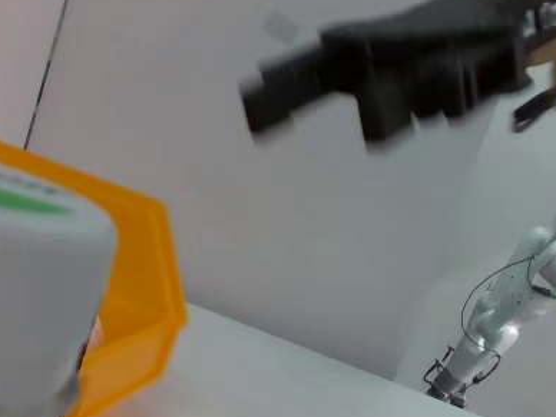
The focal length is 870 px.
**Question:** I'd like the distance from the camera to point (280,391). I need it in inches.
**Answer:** 24.5

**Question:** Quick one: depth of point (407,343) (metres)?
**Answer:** 0.800

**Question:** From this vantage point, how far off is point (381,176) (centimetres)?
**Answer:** 78.5

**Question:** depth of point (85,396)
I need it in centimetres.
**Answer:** 40.3

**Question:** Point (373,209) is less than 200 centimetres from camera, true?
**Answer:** Yes.

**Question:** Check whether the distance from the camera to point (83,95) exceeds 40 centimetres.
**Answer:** Yes.

